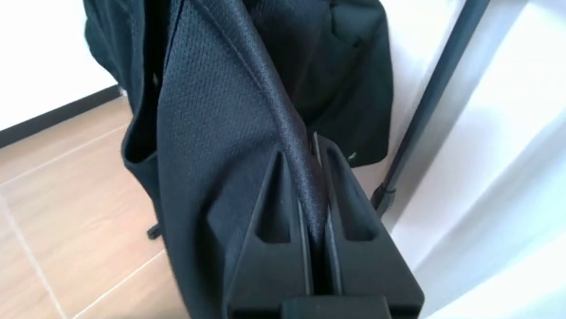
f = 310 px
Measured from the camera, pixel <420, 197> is 0.720 metres away.
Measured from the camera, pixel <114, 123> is 1.653 metres away.
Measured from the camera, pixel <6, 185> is 1.341 metres away.
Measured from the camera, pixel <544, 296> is 0.611 metres away.
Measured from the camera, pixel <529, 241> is 0.557 metres away.
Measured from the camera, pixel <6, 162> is 1.419 metres away.
